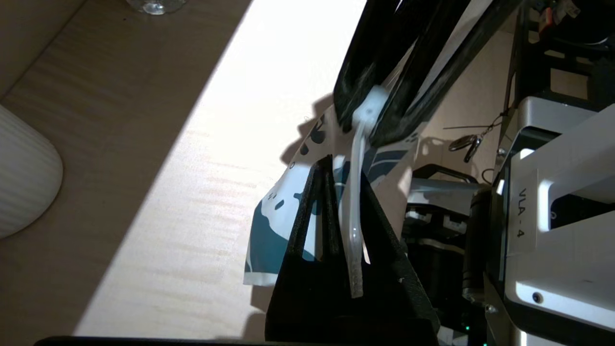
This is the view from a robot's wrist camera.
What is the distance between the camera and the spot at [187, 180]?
250 mm
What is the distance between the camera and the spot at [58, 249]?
222 mm
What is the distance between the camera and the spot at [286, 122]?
279 mm
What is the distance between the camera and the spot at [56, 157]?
235 mm
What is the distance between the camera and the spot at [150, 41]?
297 mm
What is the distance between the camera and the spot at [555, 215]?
390 mm
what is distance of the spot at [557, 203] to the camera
394 mm
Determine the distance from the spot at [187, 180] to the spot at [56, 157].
98 mm
